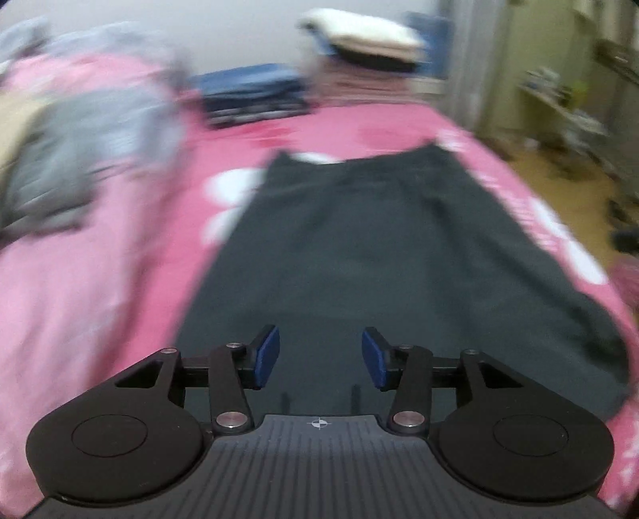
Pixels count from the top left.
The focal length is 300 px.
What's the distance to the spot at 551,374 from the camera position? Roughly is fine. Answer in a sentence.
The estimated depth of the spot at 551,374 from the camera is 23 cm.

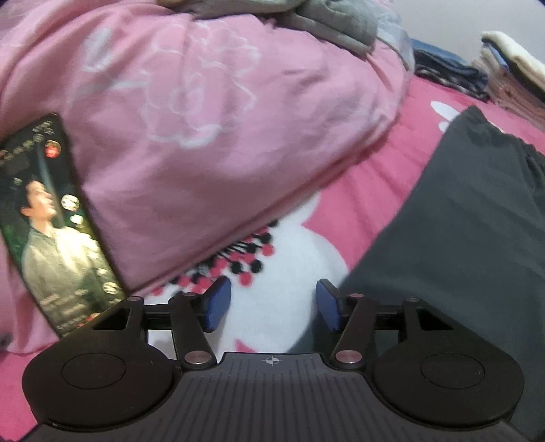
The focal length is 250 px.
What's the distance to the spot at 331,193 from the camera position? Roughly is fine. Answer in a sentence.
The estimated depth of the spot at 331,193 from the camera is 22 cm.

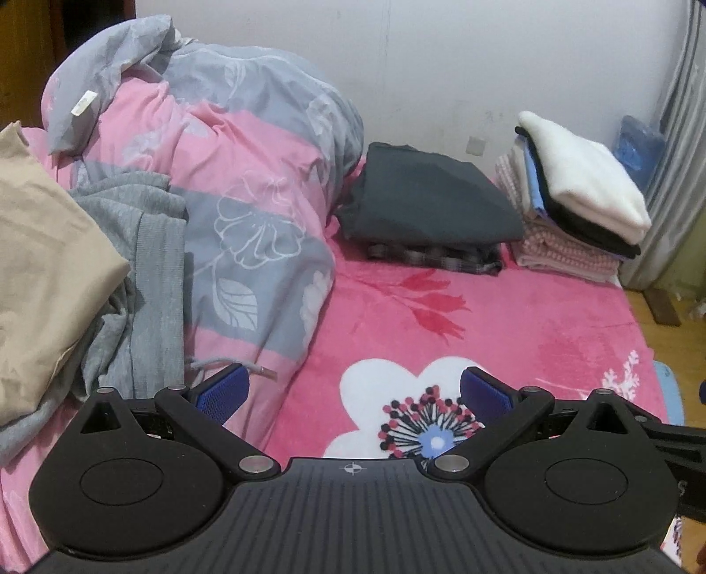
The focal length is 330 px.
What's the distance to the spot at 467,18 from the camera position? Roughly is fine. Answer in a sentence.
The estimated depth of the spot at 467,18 from the camera is 90 cm.

